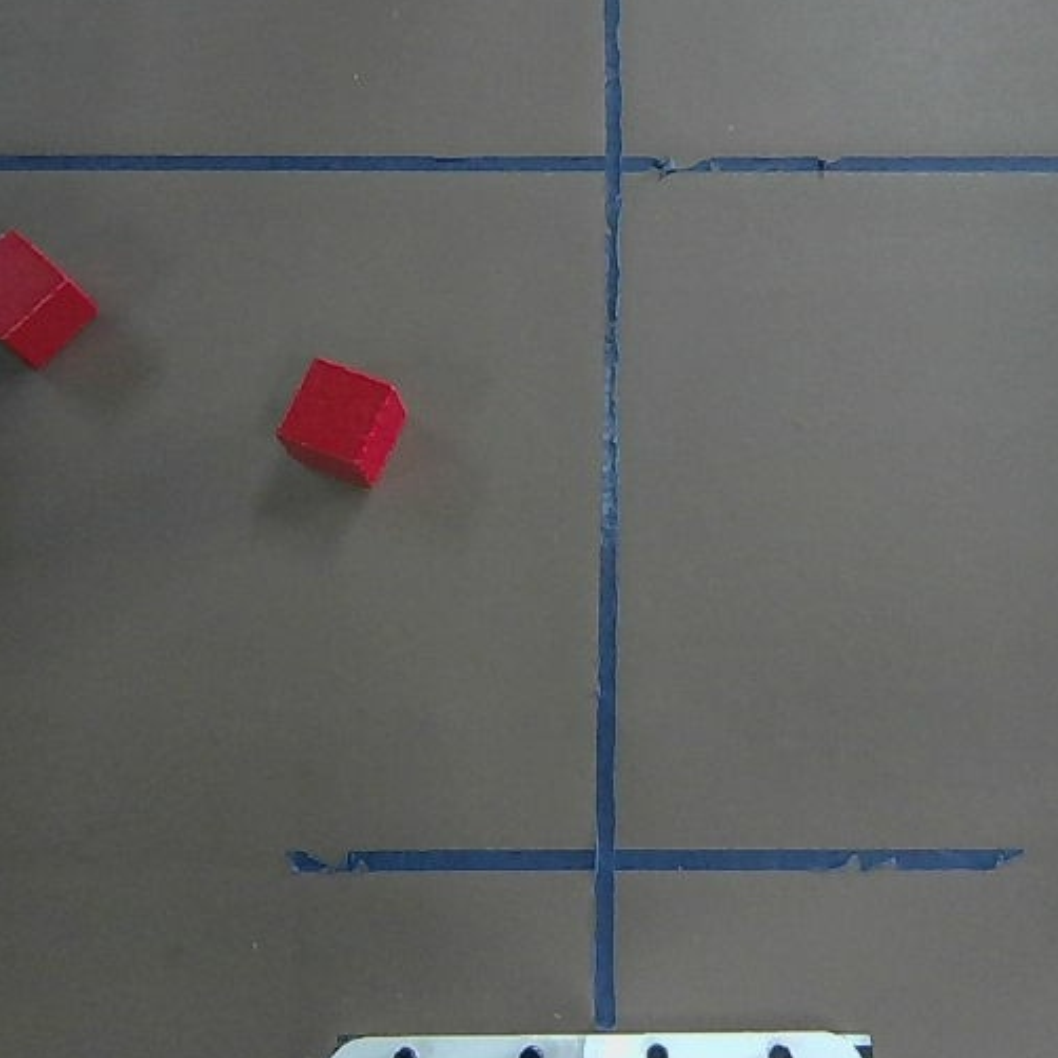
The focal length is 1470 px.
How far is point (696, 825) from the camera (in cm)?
76.4
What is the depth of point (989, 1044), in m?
0.730
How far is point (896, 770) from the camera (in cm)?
77.4
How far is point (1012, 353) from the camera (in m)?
0.857
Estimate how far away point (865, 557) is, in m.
0.815
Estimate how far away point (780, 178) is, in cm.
89.5
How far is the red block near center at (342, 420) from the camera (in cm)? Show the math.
Physical size ≈ 6.2 cm
Edge pixels: (292, 395), (393, 446)
Size in the image = √((393 - 292)² + (446 - 395)²) = 113 px
Depth = focal length × physical size / size in the image = 1470 × 6.2 / 113 = 80.7 cm
